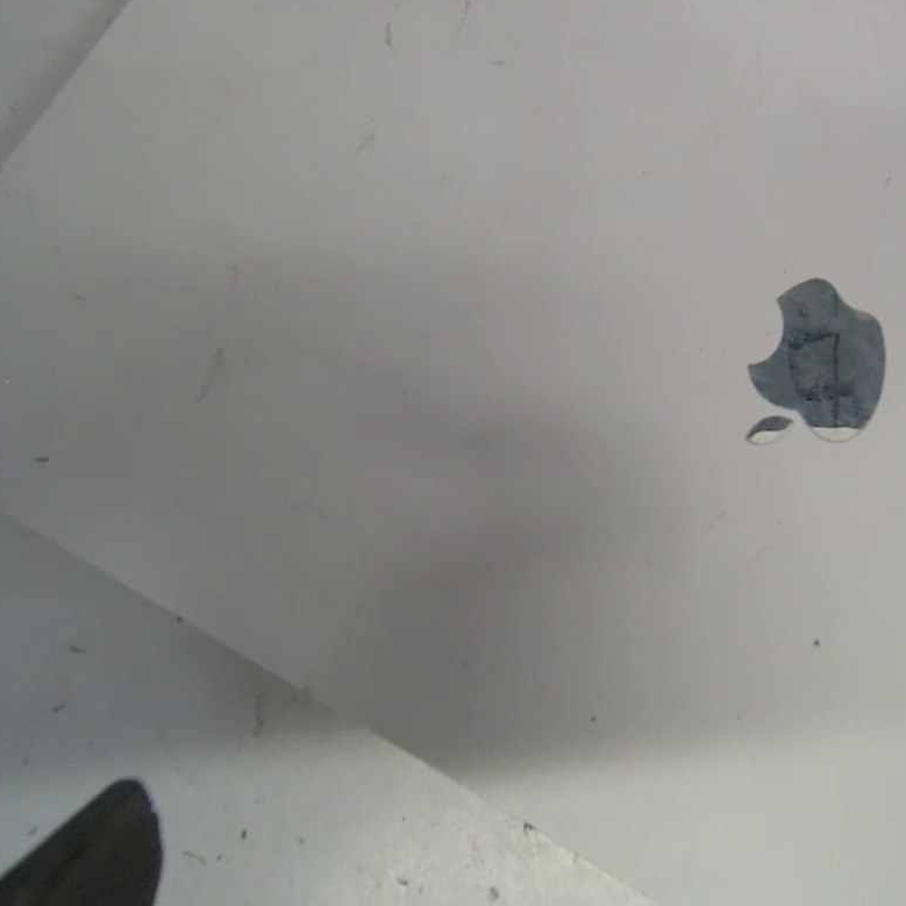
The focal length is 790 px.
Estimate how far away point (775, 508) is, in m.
0.164
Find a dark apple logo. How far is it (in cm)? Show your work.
Location: (822, 362)
Endpoints: (790, 408), (858, 310)
Size in the image = √((858 - 790)² + (408 - 310)²) = 119 px
Physical size ≈ 2.6 cm
Distance = focal length × physical size / size in the image = 790 × 2.6 / 119 = 17.3 cm
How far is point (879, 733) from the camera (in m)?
0.165
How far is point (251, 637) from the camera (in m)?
0.142
